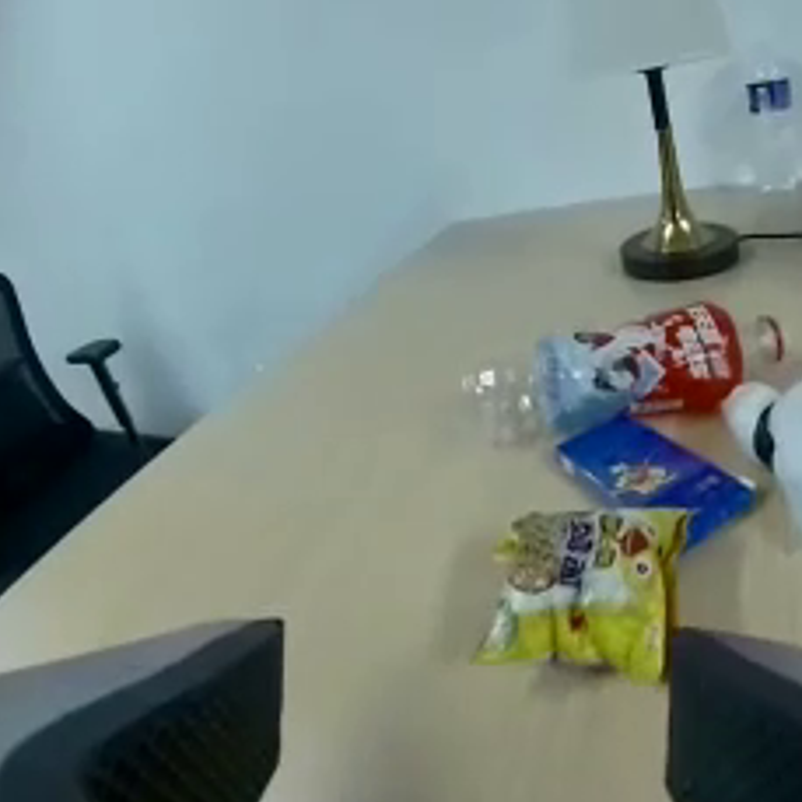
[request] Give the depth of the yellow packet at pixel 583,590 relative to the camera.
[A] 10.0 cm
[B] 37.0 cm
[C] 19.2 cm
[reply] C
[request] is the yellow packet at pixel 583,590 thinner than 11 cm across
[A] Yes
[B] No
[reply] A
